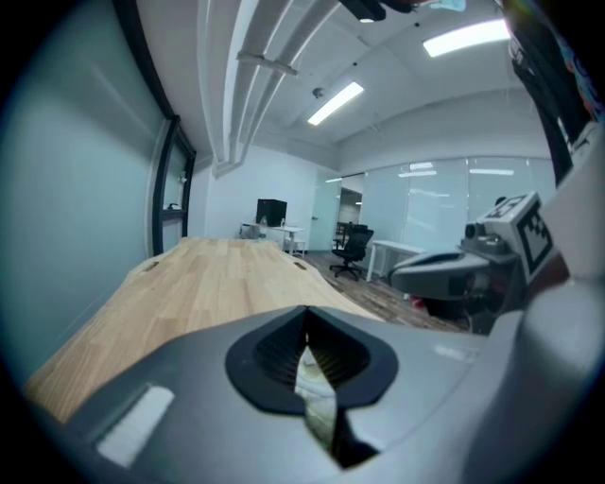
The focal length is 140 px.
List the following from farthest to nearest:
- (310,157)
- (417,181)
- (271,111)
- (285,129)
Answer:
(310,157), (285,129), (271,111), (417,181)

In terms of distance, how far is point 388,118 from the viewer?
2.556 m

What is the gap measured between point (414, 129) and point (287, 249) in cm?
406.1

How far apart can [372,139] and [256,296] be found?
425.3cm

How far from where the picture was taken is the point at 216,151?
6.718 ft

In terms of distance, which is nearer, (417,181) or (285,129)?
(417,181)

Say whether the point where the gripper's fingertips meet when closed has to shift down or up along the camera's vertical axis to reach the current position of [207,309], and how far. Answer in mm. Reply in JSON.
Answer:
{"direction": "down", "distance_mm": 124}

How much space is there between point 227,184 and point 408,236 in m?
3.911

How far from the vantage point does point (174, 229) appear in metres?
1.441

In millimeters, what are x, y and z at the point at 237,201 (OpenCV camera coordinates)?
(-1481, -801, 2927)

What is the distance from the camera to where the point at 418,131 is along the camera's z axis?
6.741 feet

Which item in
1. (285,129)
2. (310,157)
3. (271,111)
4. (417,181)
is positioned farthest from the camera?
(310,157)

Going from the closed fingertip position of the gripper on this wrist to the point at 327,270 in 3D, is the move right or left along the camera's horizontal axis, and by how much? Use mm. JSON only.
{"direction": "right", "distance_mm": 468}

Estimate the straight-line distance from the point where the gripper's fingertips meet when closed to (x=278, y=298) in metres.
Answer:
0.335

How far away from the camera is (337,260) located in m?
3.695

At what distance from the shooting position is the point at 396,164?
259.7 cm

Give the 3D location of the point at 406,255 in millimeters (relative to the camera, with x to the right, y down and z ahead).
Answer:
(1997, 349, 2423)

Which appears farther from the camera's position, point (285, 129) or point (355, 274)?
point (285, 129)

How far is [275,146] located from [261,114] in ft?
7.110

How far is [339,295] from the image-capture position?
1.524ft

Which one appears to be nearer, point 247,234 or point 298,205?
point 247,234

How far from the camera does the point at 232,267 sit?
0.576 metres

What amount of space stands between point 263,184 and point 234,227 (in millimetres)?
1178

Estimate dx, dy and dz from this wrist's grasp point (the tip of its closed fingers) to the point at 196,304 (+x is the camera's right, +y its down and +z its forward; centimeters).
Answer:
(-28.7, 11.9, 18.4)

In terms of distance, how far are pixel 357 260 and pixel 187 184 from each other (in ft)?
10.157

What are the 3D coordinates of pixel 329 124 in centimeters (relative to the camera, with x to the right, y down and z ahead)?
(64.0, -295.0, 308.3)

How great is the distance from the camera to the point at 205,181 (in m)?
1.732
